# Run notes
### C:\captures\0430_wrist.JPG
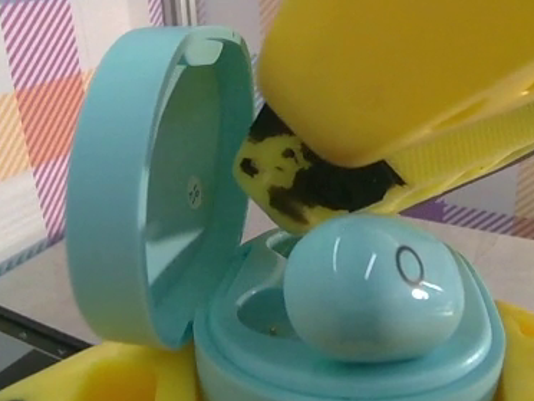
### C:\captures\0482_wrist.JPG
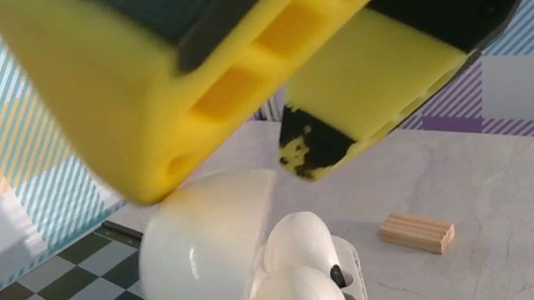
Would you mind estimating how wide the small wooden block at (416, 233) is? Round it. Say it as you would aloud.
three centimetres
